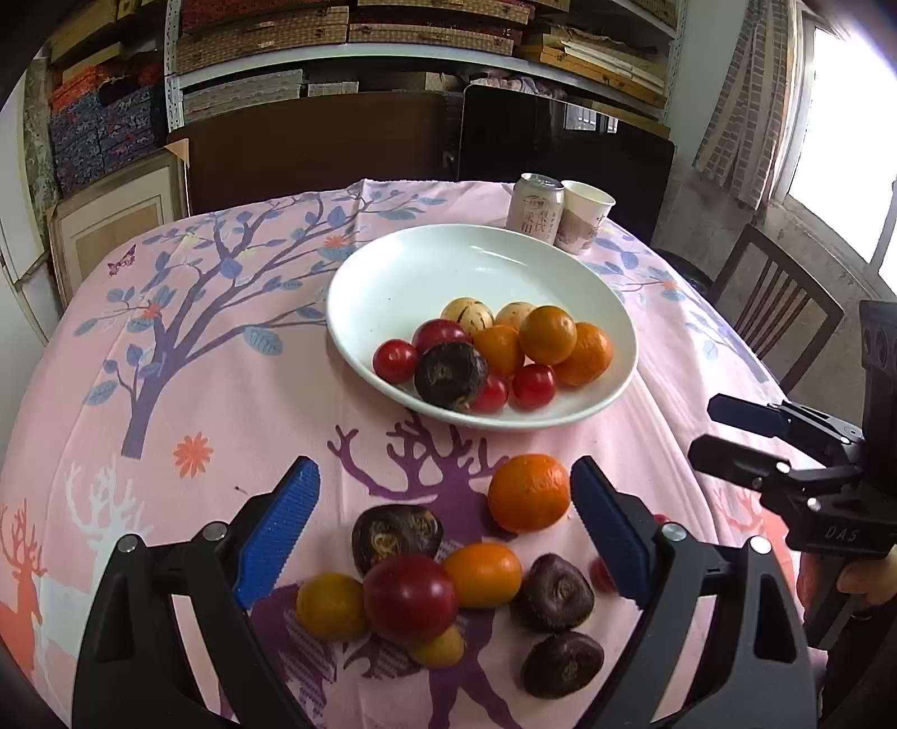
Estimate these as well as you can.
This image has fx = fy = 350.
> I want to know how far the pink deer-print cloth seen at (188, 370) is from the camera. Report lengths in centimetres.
Approximately 22.3 cm.
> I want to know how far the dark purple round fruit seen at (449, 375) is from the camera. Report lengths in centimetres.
Approximately 19.1 cm.
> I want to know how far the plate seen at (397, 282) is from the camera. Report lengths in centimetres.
Approximately 30.8 cm.
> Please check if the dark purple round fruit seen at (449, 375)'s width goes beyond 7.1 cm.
no
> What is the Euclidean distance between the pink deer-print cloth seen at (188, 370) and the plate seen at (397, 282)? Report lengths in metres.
0.201 m
